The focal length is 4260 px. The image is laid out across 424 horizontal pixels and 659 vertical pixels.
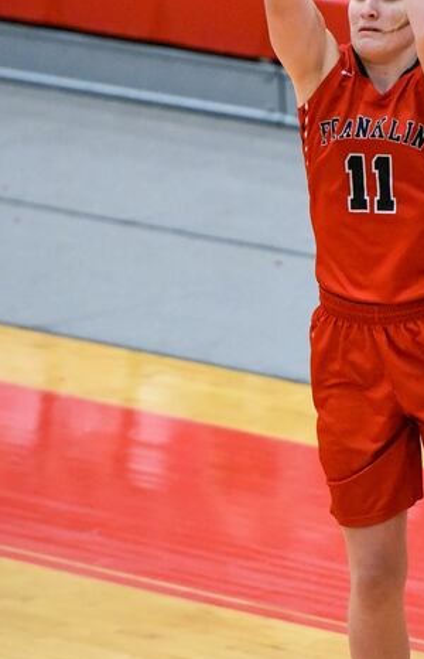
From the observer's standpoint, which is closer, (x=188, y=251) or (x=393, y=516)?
(x=393, y=516)

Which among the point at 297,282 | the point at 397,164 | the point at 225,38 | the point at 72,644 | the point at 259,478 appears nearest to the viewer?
the point at 397,164

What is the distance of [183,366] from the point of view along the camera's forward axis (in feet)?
40.0

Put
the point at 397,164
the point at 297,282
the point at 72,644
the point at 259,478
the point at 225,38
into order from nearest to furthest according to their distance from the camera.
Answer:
the point at 397,164, the point at 72,644, the point at 259,478, the point at 297,282, the point at 225,38

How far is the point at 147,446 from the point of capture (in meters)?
11.2

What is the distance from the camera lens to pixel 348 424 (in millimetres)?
6831

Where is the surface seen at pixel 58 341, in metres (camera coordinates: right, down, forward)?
(-0.45, 0.04, 12.52)

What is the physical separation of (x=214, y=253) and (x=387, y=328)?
7003 mm

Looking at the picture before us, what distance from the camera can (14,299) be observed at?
1311cm

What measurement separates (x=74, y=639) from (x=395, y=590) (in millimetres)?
2212

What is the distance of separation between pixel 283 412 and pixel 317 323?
471 cm

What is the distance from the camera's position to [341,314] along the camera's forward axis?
6816mm

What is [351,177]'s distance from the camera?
671 cm

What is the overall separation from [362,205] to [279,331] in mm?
5902

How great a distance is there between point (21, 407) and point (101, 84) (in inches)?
221

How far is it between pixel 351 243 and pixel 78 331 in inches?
233

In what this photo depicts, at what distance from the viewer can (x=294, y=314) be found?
12.8 metres

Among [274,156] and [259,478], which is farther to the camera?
[274,156]

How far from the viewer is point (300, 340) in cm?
1251

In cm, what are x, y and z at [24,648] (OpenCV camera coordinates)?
(-40, 67, 902)

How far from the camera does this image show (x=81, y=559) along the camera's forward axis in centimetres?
988

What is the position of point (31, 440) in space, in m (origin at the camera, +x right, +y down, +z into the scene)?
(-0.47, 0.29, 11.22)
